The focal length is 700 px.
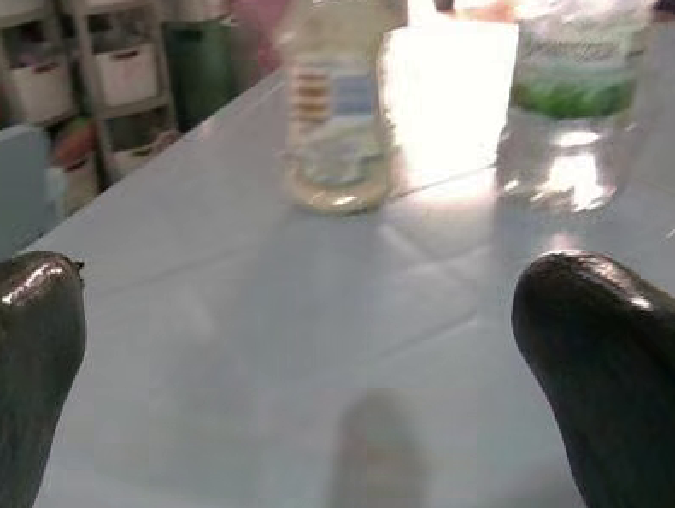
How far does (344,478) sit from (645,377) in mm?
153

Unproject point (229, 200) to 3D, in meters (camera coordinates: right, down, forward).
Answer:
(-0.064, -0.031, 0.409)

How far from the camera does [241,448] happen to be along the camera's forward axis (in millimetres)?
227

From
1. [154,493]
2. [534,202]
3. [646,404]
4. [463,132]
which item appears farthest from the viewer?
[463,132]

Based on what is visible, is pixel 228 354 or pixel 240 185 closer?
pixel 228 354

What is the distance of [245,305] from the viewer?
11.95 inches

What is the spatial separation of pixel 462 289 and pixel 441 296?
0.010 metres

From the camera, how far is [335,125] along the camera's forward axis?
0.349 meters

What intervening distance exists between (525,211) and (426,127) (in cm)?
15.5

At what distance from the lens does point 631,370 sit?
78mm

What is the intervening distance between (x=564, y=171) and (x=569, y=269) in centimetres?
27.7

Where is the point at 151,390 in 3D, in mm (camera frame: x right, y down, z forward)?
(-69, 51, 253)

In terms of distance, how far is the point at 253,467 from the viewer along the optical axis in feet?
0.720

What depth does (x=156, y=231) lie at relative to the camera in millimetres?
375

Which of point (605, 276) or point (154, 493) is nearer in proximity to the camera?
point (605, 276)

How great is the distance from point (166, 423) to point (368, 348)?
8.3 centimetres

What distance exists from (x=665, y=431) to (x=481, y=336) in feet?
0.677

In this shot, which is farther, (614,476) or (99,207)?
(99,207)

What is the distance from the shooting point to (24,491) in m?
0.076

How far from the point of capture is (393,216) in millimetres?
380

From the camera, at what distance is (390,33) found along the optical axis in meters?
0.349

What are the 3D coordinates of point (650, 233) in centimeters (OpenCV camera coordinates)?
(15.0, -1.0, 35.2)

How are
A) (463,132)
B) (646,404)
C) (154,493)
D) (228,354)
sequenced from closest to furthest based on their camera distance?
(646,404), (154,493), (228,354), (463,132)
